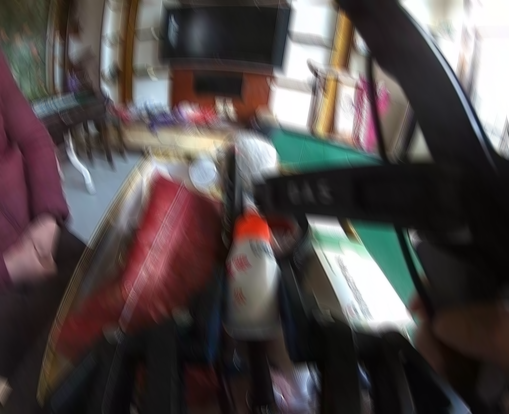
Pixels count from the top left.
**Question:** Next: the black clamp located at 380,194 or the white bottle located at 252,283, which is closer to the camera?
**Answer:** The black clamp

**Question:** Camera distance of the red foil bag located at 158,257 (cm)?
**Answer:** 11.3 centimeters

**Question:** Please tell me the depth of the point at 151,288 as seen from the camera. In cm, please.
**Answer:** 9.7 centimeters

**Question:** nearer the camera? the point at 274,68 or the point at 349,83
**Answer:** The point at 349,83

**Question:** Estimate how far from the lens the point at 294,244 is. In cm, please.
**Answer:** 13.5 centimeters

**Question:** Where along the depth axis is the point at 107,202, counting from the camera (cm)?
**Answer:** 135.4 centimeters

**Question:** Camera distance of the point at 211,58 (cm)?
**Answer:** 173.3 centimeters

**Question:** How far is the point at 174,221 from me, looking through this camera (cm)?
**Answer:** 13.9 centimeters

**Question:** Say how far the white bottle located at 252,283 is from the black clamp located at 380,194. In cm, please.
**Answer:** 6.9 centimeters

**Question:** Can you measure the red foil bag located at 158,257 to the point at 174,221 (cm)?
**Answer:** 3.1 centimeters

